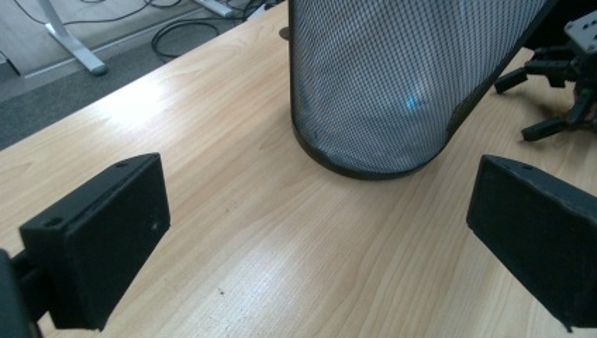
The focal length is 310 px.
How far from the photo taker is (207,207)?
0.31m

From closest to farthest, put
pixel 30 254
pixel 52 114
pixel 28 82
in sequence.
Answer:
1. pixel 30 254
2. pixel 52 114
3. pixel 28 82

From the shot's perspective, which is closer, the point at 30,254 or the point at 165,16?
the point at 30,254

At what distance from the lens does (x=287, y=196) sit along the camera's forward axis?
32.1 cm

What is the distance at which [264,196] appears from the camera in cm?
32.0

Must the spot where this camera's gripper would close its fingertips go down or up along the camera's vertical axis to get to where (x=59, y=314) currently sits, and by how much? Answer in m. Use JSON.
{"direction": "down", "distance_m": 0.028}

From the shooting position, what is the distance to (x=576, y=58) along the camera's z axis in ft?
1.24

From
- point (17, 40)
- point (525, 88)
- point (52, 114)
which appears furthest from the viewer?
point (17, 40)

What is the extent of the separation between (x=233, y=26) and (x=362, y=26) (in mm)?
1682

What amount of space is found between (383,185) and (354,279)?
0.371 feet

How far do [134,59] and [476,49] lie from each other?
1.60 m

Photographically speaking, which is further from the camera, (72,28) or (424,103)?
(72,28)

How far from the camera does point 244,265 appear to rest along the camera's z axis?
0.28 metres

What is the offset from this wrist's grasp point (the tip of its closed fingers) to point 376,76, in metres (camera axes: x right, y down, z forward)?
(0.052, -0.075, 0.130)

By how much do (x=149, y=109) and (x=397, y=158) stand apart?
0.31 m

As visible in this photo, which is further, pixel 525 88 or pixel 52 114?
pixel 52 114

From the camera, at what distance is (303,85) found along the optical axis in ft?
0.97

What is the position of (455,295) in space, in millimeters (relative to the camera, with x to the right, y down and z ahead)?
(139, 112, 270)

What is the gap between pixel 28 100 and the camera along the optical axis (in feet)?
4.12

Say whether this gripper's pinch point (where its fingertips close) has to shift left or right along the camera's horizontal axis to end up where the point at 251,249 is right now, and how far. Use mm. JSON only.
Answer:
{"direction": "left", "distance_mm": 54}

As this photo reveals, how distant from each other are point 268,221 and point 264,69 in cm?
24.9

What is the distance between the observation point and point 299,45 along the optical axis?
0.27m

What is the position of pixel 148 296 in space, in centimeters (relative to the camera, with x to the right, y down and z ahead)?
(-12.5, 10.6, 25.4)

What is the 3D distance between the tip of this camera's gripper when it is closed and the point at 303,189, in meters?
0.22

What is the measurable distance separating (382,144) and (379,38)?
4.21 inches

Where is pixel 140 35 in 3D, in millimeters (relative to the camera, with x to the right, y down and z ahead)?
(-826, -695, 1581)

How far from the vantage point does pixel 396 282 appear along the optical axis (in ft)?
0.90
